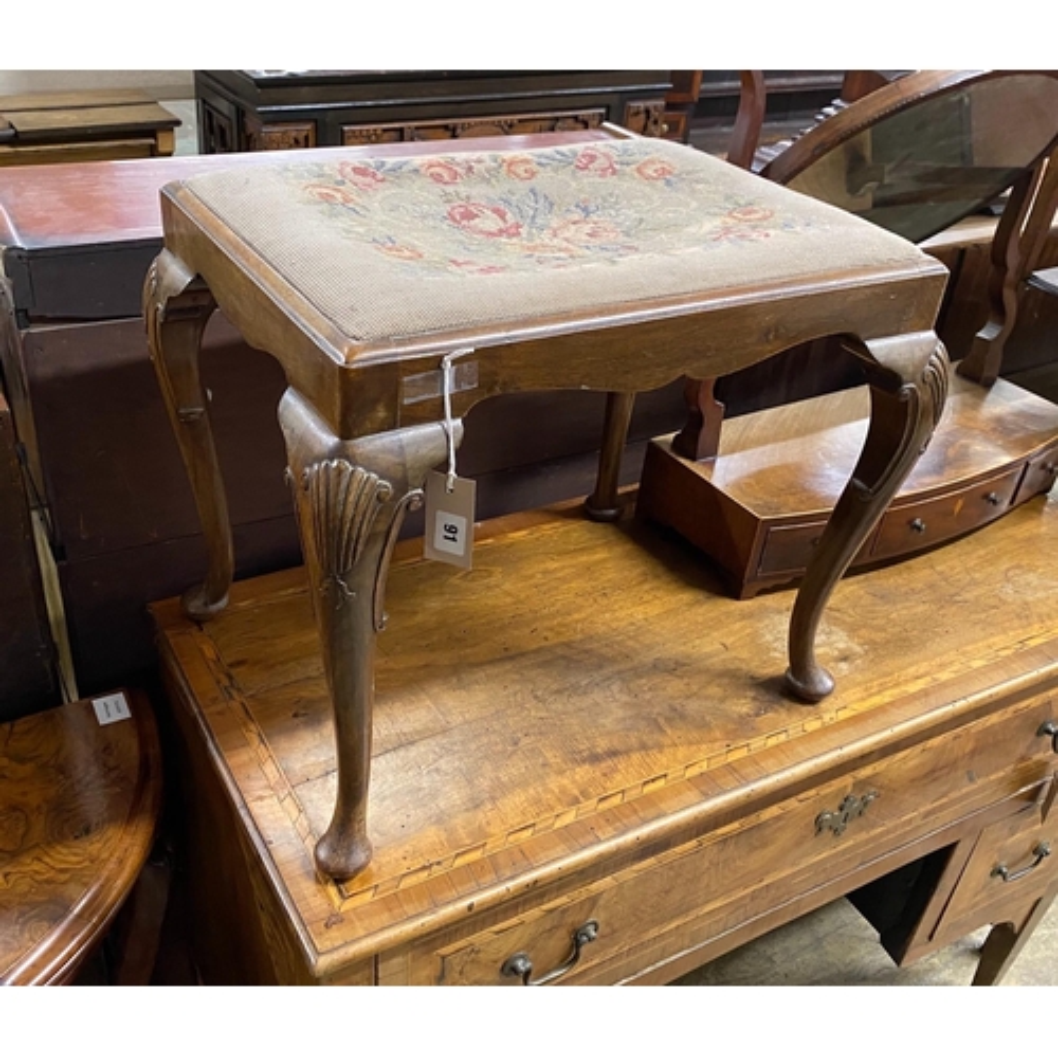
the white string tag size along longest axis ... 0.14 m
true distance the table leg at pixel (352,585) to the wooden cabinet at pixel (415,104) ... 1.59 m
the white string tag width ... 0.03 m
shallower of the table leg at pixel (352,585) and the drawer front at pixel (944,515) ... the table leg
